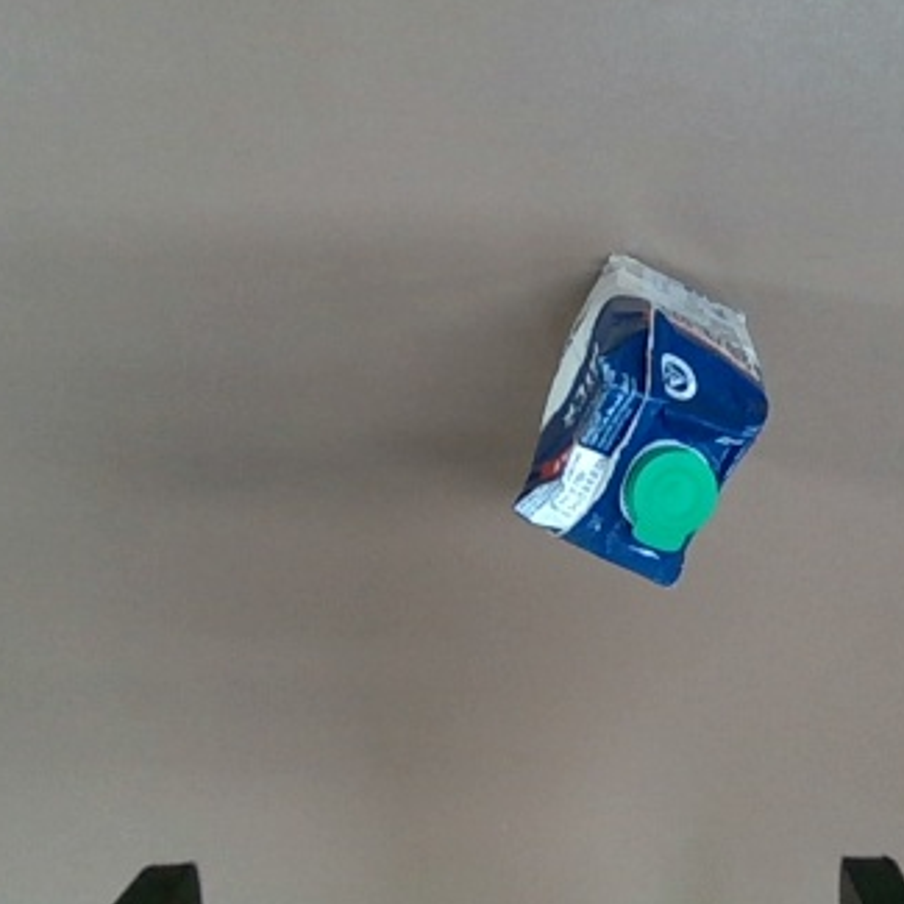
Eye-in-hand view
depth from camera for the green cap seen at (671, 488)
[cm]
The depth is 37 centimetres.

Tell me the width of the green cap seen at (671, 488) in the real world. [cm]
roughly 3 centimetres

